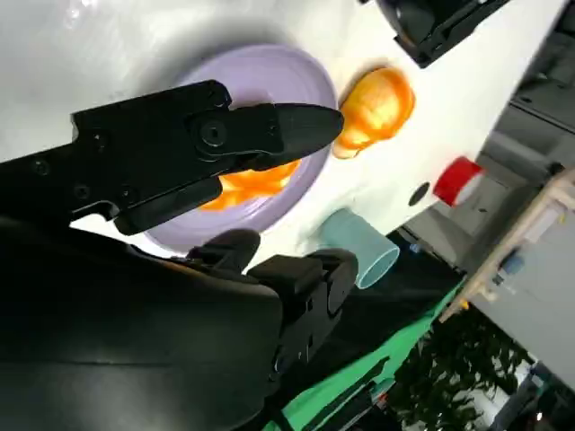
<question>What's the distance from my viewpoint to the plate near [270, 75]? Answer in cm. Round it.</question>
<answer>Around 27 centimeters.</answer>
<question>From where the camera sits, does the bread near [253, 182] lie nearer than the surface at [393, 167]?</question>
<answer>Yes.</answer>
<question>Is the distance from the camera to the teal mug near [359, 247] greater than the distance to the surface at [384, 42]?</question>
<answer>Yes.</answer>
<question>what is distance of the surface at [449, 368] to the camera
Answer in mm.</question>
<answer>3635 millimeters or so.</answer>
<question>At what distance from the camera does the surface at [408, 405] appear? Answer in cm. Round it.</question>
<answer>Close to 364 centimeters.</answer>
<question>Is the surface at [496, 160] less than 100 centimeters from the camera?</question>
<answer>No.</answer>
